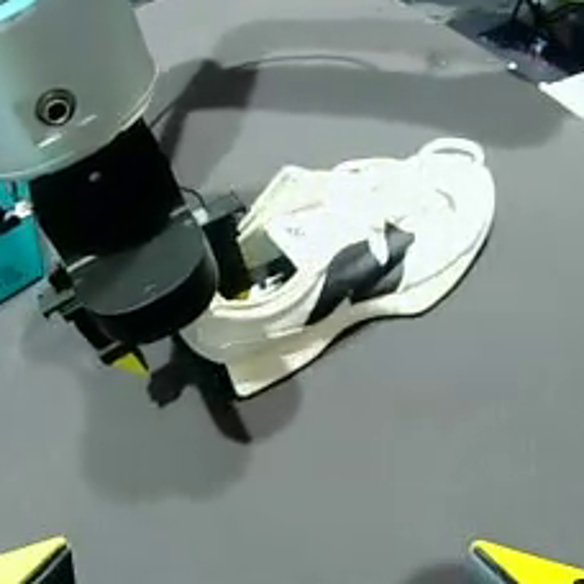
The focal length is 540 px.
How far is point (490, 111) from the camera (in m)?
0.538
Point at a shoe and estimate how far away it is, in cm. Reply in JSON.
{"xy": [372, 236], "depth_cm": 37.6}
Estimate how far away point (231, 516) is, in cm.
37.3
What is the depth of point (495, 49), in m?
1.869
